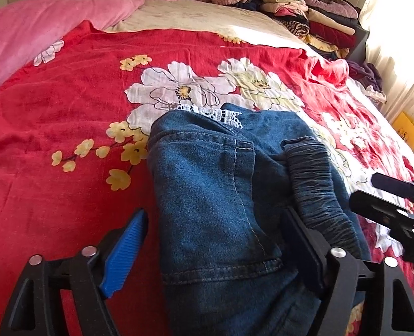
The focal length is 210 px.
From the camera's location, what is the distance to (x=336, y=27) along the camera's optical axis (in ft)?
3.763

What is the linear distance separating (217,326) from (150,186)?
0.403 feet

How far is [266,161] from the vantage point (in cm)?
14.0

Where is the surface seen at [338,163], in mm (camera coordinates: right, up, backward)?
(181, 4, -241)

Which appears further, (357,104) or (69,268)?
(357,104)

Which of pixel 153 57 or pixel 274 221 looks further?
pixel 153 57

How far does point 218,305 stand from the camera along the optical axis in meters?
0.079

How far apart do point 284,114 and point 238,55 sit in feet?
0.622

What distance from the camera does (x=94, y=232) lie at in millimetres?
135

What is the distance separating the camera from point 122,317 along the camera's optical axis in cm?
10.2

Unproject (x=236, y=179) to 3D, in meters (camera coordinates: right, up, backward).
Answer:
(0.020, -0.008, -0.136)

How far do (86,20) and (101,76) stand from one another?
0.327 m

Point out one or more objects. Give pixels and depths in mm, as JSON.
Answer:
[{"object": "denim pants", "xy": [213, 199], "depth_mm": 113}, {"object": "red floral blanket", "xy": [46, 179], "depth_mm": 151}]

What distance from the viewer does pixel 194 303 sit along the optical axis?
8.0cm

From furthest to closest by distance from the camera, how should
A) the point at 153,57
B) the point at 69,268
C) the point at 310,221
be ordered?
the point at 153,57
the point at 310,221
the point at 69,268

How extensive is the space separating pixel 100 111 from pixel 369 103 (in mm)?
717

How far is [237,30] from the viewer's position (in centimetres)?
64.1

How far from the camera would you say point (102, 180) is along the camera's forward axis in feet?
0.537
